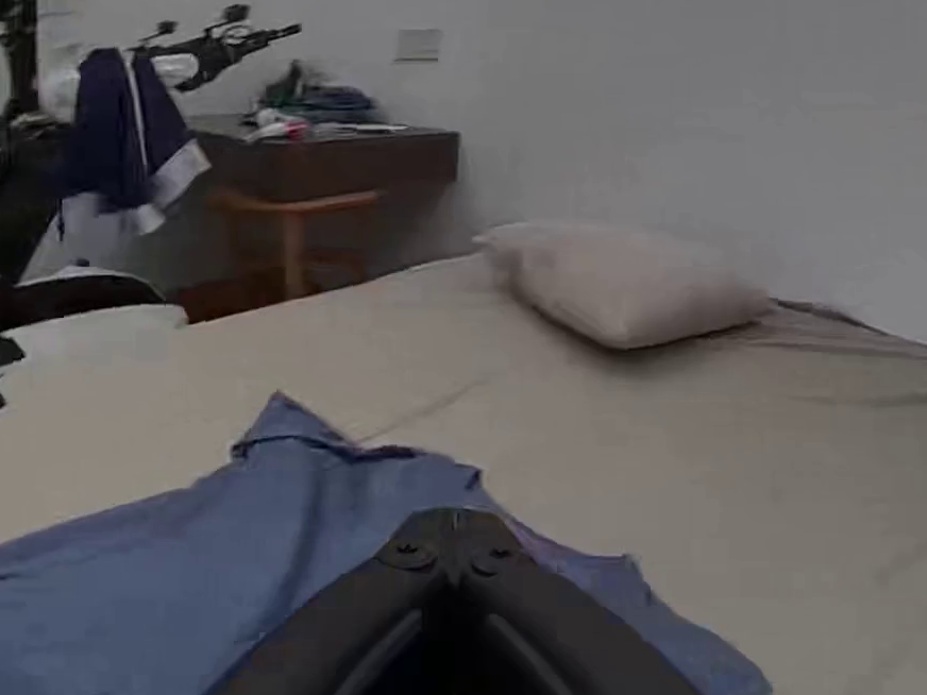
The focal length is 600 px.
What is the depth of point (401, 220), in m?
1.926
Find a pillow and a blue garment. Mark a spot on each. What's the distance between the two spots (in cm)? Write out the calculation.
Pillow: at (621, 286), depth ≈ 88.9 cm
Blue garment: at (125, 609), depth ≈ 36.8 cm
Gap across the image ≈ 55.1 cm
Depth gap = 88.9 - 36.8 = 52.1 cm
Total distance = √(gap across the image² + depth gap²) = √(55.1² + 52.1²) = 75.8 cm
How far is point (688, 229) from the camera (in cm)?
130.7
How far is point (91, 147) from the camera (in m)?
1.027
